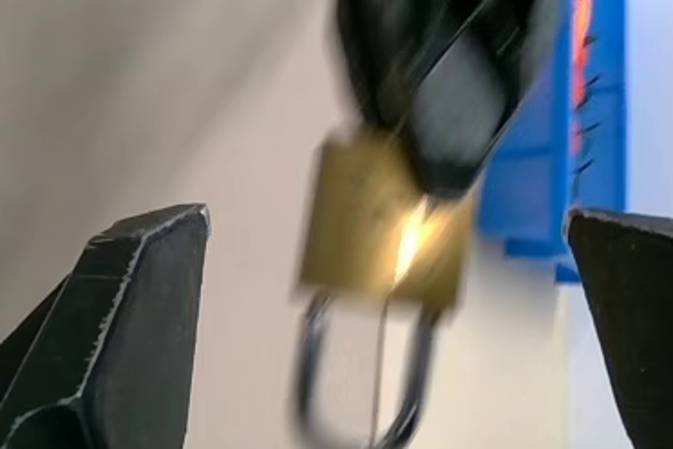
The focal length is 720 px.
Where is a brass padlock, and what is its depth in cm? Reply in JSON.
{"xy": [384, 241], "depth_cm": 10.1}
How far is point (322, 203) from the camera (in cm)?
10.2
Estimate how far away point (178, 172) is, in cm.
21.8
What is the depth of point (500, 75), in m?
0.095
